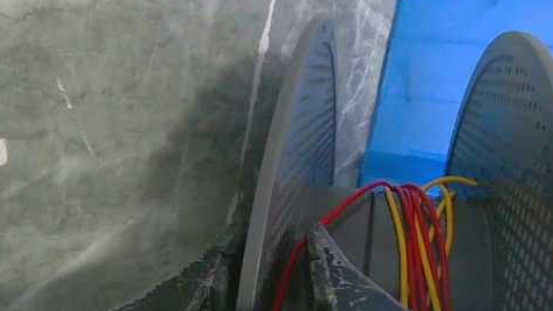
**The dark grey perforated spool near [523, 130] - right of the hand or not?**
Yep

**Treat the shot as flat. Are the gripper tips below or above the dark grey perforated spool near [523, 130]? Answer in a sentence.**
In the shot, the gripper tips are below the dark grey perforated spool near [523, 130].

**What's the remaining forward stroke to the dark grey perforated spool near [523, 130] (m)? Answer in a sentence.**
For the fingertips to be even with the dark grey perforated spool near [523, 130], the arm must advance 0.034 m.

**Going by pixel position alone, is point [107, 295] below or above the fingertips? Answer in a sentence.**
Point [107, 295] appears below the fingertips in the photo.

